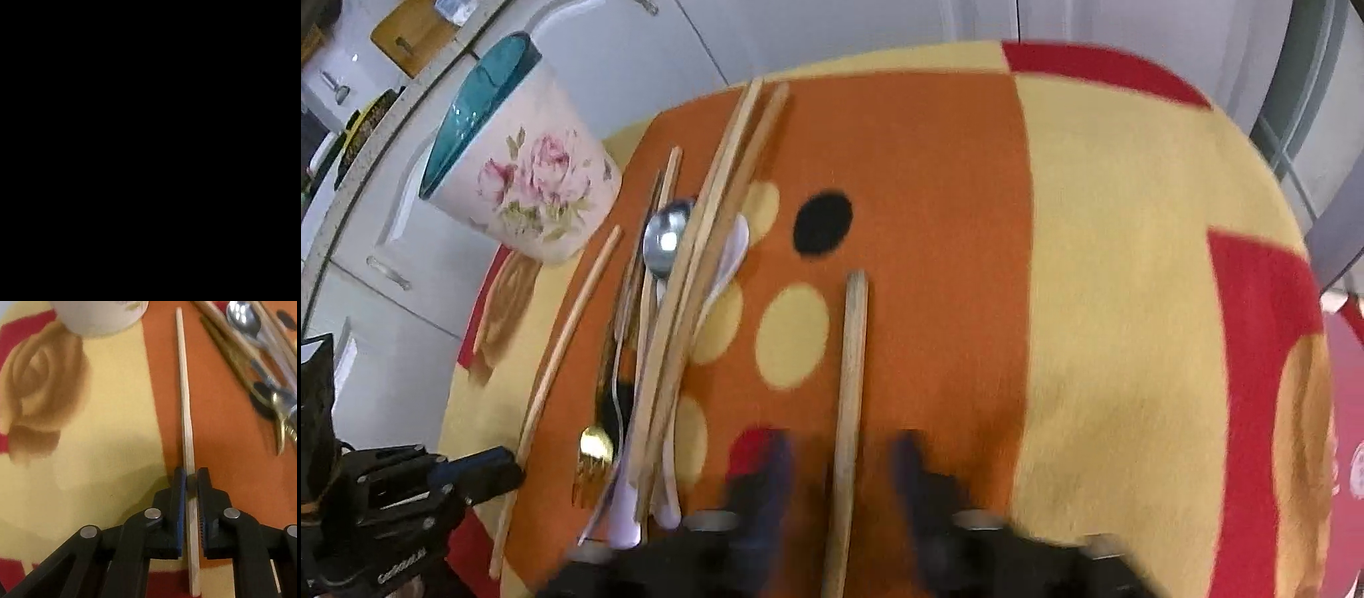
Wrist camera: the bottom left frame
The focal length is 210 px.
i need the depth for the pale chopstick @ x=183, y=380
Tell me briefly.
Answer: Measured from the camera, the pale chopstick @ x=183, y=380 is 146 millimetres away.
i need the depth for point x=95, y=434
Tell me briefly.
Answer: Measured from the camera, point x=95, y=434 is 143 millimetres away.
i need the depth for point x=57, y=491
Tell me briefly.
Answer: Measured from the camera, point x=57, y=491 is 135 millimetres away.
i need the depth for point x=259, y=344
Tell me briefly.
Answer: Measured from the camera, point x=259, y=344 is 148 millimetres away.
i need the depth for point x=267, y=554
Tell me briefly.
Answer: Measured from the camera, point x=267, y=554 is 53 millimetres away.
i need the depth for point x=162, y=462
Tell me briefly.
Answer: Measured from the camera, point x=162, y=462 is 136 millimetres away.
